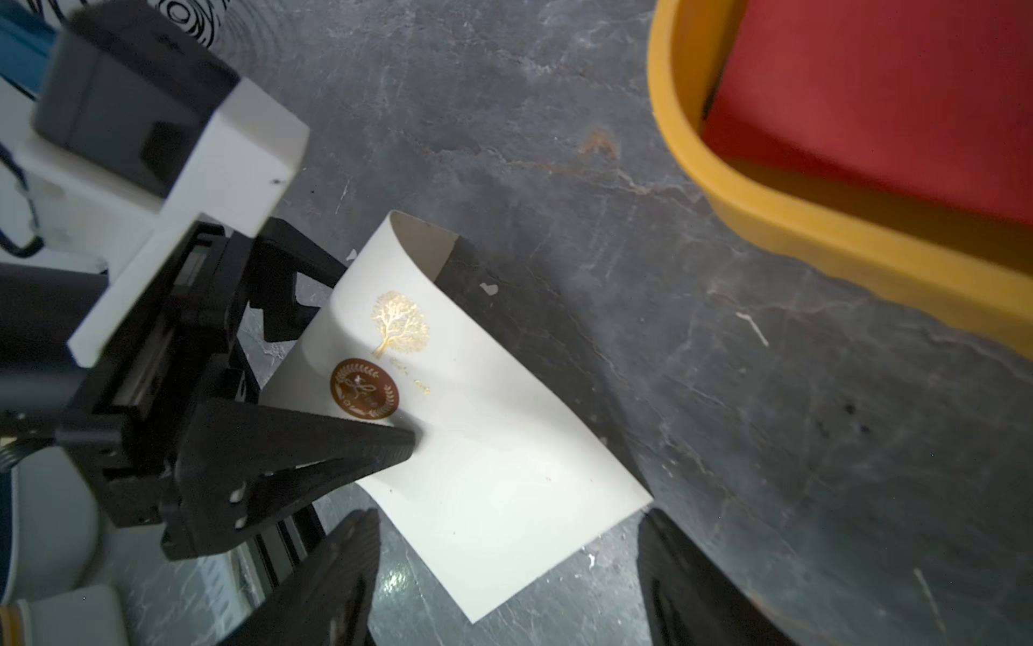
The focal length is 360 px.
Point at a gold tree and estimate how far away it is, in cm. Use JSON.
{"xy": [400, 321], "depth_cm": 14.6}
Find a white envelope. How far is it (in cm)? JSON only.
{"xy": [503, 475], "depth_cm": 15.5}
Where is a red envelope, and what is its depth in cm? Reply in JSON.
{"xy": [895, 100], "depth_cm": 9.7}
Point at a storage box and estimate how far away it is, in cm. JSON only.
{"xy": [809, 234], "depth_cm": 7.6}
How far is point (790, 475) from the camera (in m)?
0.123
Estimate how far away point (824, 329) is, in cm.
12.2
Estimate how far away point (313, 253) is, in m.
0.188
